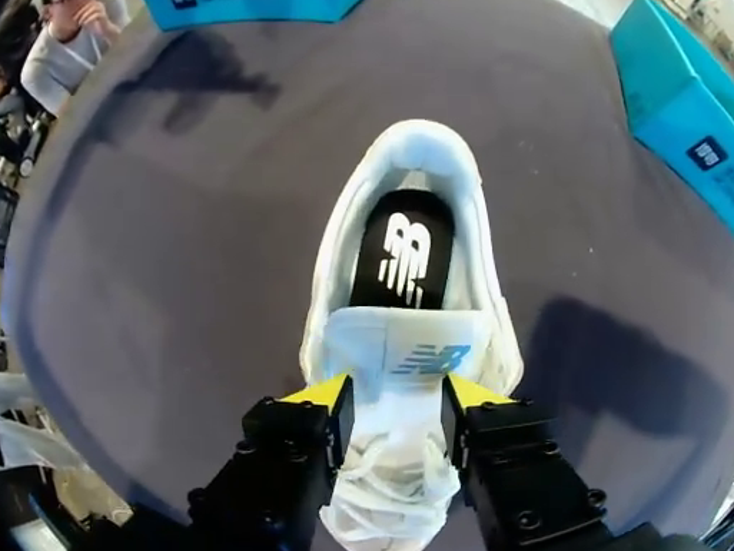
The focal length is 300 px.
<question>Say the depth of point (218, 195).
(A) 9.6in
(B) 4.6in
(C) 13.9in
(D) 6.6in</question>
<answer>(A) 9.6in</answer>
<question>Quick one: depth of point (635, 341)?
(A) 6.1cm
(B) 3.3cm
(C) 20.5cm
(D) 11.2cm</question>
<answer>(C) 20.5cm</answer>
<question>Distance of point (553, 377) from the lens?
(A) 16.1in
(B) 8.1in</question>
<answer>(B) 8.1in</answer>
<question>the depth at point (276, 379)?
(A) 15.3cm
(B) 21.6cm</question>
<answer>(B) 21.6cm</answer>
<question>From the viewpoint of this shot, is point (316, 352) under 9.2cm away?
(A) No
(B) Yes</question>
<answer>(A) No</answer>
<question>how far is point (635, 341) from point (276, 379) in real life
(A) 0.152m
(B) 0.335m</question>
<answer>(B) 0.335m</answer>
